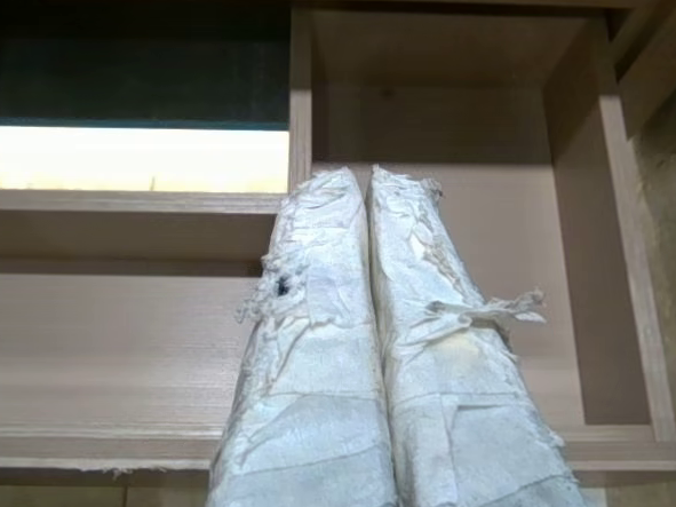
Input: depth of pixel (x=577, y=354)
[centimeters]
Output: 68.2 cm
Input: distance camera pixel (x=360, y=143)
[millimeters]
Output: 734 mm
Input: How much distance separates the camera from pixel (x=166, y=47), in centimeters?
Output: 79.4 cm
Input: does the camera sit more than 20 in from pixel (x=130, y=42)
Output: Yes
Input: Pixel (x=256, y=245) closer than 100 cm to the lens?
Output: Yes
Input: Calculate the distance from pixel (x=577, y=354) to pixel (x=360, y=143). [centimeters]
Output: 28.3 cm
